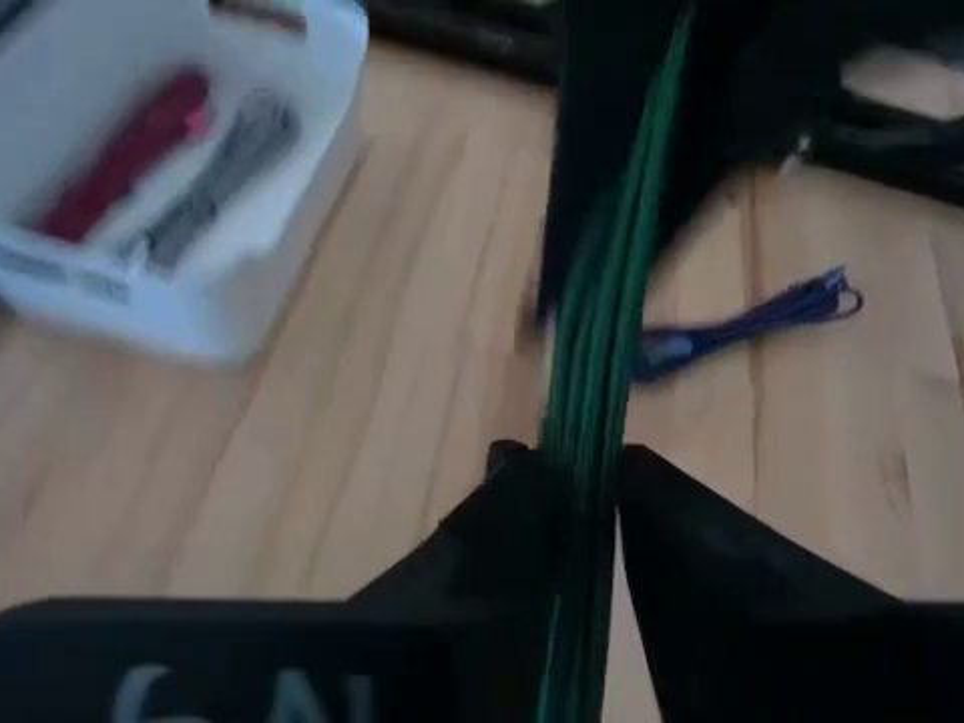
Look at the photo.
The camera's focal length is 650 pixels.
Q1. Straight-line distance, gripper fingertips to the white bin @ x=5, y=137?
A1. 32.5 cm

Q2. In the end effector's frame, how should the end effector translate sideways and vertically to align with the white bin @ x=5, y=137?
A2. left: 24.6 cm / up: 5.4 cm

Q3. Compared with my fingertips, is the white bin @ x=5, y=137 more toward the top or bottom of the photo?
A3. top

